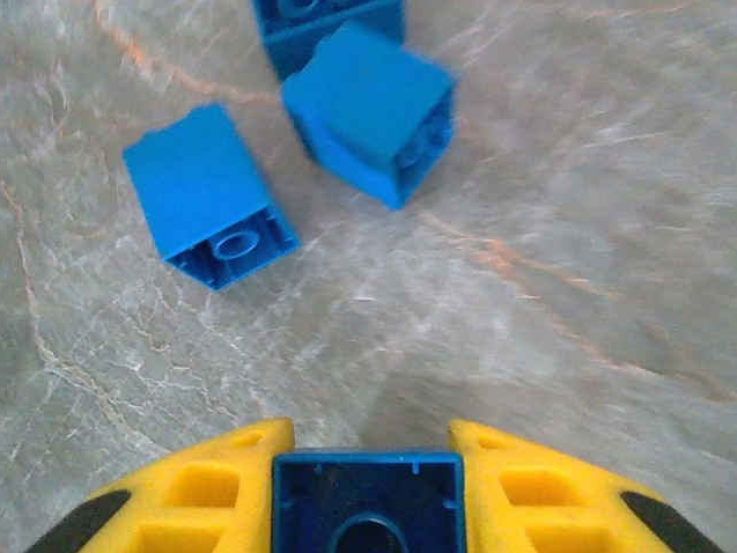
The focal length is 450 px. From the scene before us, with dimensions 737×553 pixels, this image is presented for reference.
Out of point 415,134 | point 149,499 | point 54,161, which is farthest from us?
point 54,161

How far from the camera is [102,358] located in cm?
14.3

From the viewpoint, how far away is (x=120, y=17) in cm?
18.7

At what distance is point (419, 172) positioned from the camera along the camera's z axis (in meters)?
0.144

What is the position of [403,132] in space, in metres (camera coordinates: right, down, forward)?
(0.009, -0.037, 0.117)

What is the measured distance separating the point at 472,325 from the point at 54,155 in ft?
0.539

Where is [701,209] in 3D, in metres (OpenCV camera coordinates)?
(0.100, -0.020, 0.133)

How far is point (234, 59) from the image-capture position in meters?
0.172

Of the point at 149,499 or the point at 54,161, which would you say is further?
the point at 54,161

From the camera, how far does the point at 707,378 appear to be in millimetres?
119

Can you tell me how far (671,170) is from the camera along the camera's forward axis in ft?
0.452

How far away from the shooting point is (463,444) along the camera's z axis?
0.081 m

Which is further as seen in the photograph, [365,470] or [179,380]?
[179,380]

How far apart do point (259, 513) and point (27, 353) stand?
125 millimetres

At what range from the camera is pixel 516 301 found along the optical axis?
0.132m

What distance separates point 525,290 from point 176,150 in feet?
0.351

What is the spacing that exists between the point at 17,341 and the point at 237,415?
0.265 ft

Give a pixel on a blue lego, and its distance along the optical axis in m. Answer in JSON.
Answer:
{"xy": [368, 500], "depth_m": 0.080}
